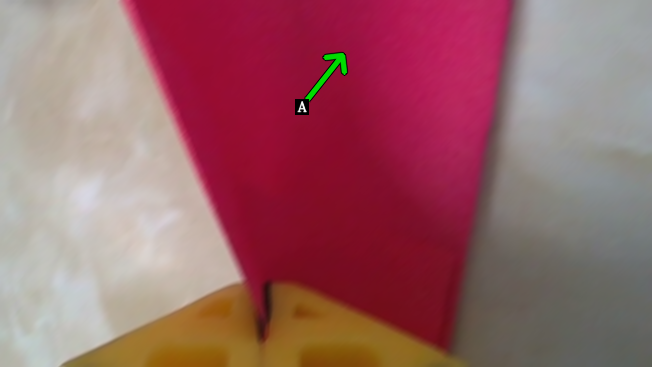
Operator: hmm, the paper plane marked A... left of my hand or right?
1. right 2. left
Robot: 1.
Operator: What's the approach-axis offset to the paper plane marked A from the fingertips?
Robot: 2.9 cm
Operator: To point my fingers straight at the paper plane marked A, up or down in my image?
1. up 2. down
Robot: 1.
